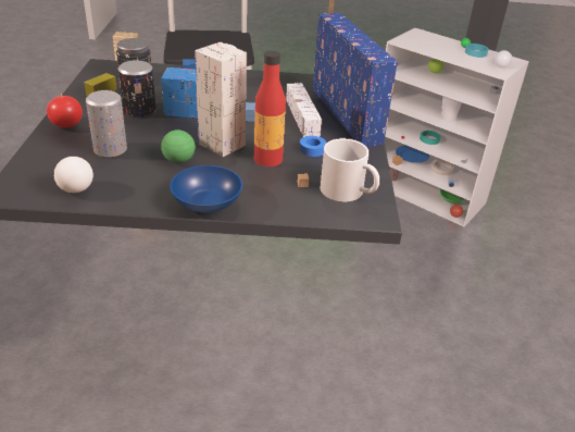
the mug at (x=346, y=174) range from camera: 1.10 m
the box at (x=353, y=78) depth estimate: 1.28 m
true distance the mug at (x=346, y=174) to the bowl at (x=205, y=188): 0.27 m
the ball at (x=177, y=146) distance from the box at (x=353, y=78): 0.41 m
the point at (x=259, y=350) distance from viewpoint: 2.04 m
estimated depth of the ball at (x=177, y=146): 1.17 m
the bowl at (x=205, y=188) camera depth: 1.14 m
